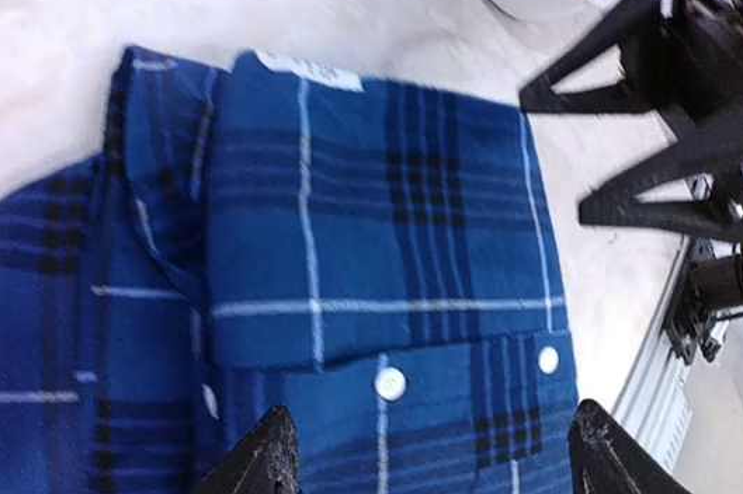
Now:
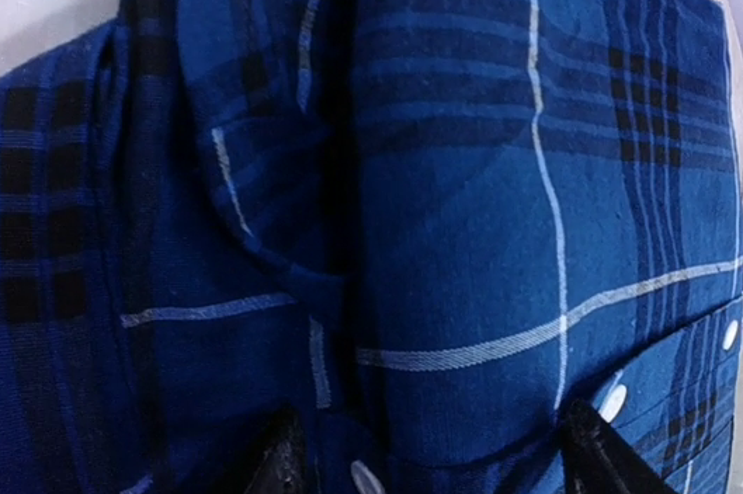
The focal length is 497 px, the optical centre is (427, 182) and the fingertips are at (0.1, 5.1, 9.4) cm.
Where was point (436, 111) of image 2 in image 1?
[239, 191]
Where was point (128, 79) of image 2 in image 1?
[104, 178]
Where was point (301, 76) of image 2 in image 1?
[192, 181]
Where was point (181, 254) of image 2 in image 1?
[126, 261]
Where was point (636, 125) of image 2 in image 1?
[412, 199]
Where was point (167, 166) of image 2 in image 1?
[120, 217]
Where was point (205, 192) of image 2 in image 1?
[133, 229]
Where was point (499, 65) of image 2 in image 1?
[279, 167]
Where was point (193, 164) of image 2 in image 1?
[128, 215]
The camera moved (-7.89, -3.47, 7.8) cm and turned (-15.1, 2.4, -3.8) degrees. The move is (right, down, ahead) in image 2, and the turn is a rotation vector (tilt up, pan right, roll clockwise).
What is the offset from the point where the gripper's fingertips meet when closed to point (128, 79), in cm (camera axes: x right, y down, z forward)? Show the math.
Match in image 1: (104, 178)
Lens distortion: too large to triangulate
Depth ≈ 7.5 cm
Right of the camera ≈ -5.2 cm
Down from the camera ≈ -1.8 cm
From the fingertips = (right, down, depth) - fingertips = (-5.2, -1.8, 7.5) - (0.1, 5.1, 9.4) = (-5.3, -6.9, -1.9) cm
Between the fingers? no
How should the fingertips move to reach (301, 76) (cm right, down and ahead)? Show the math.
Match in image 1: (192, 181)
Lens distortion: too large to triangulate
Depth ≈ 9.9 cm
Right of the camera = (x - centre x) · depth / focal length = (301 - 427) · 9.9 / 497 = -2.5 cm
Down from the camera = (y - centre y) · depth / focal length = (76 - 182) · 9.9 / 497 = -2.1 cm
From the fingertips = (right, down, depth) - fingertips = (-2.5, -2.1, 9.9) - (0.1, 5.1, 9.4) = (-2.6, -7.2, 0.5) cm
Between the fingers? no
